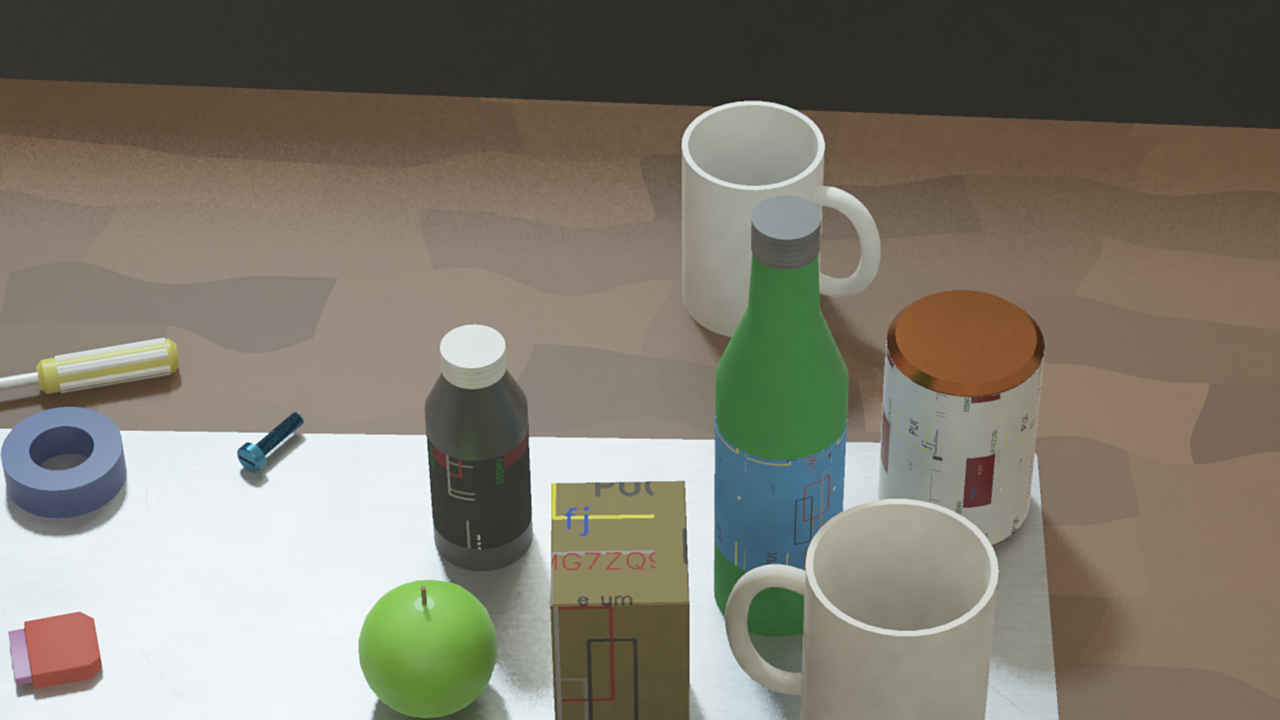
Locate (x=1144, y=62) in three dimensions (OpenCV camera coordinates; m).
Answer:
(0.311, -0.183, 2.049)

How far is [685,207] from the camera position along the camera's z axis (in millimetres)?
1698

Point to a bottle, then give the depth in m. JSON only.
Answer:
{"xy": [478, 454], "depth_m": 1.547}

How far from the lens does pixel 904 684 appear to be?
1429 mm

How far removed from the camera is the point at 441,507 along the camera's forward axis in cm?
158.2

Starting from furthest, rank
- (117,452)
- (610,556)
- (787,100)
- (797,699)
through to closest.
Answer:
(787,100) → (117,452) → (797,699) → (610,556)

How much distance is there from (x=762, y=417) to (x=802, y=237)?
94mm

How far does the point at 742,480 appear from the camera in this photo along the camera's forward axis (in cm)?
150.5

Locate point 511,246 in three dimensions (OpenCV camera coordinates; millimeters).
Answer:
(-69, -61, 1781)

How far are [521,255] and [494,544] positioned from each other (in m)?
0.236

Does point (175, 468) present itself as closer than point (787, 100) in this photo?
Yes

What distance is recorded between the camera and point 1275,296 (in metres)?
1.745

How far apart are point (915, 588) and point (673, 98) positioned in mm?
659

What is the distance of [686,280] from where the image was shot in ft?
5.669

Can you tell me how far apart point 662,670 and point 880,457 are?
22.0 centimetres

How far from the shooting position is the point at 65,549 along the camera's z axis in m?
1.613

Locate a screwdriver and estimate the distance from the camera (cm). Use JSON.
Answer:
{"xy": [100, 367], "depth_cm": 168.9}

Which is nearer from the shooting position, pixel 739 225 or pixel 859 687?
pixel 859 687

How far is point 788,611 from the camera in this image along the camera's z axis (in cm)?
155.4
